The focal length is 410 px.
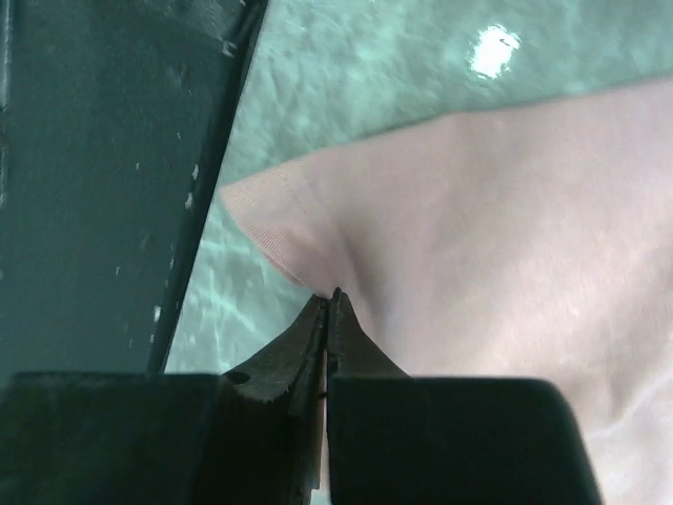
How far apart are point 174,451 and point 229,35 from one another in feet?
0.396

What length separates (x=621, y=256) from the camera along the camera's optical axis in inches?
5.53

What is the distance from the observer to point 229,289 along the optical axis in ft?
0.523

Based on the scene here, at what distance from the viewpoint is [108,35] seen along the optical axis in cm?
12.1

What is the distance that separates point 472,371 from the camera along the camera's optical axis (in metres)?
0.167

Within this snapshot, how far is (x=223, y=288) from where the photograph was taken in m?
0.159

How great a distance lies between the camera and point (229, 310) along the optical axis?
6.44 inches

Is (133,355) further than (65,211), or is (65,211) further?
(133,355)

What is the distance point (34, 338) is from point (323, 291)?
0.127m

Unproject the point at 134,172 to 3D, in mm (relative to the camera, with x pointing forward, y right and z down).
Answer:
(139, -71, -27)

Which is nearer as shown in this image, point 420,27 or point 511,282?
point 420,27

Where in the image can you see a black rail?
[105, 159]

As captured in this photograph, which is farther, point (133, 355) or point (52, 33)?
point (133, 355)

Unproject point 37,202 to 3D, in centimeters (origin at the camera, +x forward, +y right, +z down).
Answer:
(14.5, -10.9, -1.7)

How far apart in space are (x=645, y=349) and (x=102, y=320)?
213 mm

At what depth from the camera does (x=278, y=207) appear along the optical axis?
0.141 meters

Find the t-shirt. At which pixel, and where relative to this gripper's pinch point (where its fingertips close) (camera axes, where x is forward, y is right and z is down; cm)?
[473, 231], offset (-0.8, 4.9, -2.5)

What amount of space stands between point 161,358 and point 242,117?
10.9cm

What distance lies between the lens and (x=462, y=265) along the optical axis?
0.484 feet
